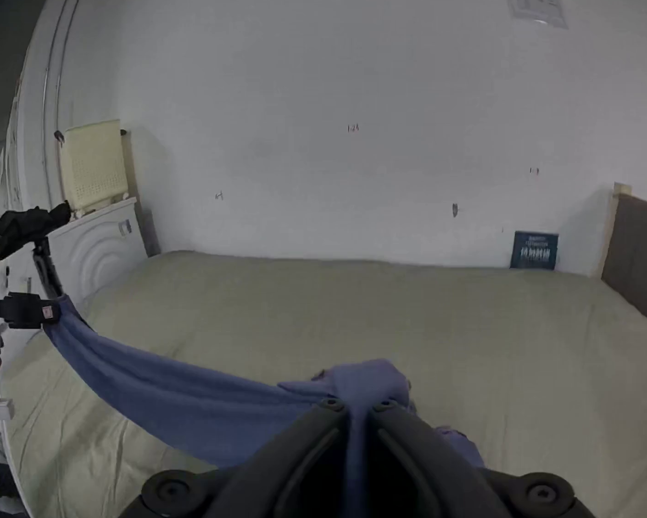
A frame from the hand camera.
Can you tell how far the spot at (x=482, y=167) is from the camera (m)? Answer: Estimated at 0.709 m.
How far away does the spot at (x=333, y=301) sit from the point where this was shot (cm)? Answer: About 67.6 cm from the camera.
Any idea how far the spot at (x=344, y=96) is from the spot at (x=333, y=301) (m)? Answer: About 0.680 m.
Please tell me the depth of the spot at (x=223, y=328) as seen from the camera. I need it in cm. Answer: About 60.8 cm from the camera.
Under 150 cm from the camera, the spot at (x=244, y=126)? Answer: yes
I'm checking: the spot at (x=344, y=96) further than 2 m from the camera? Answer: no
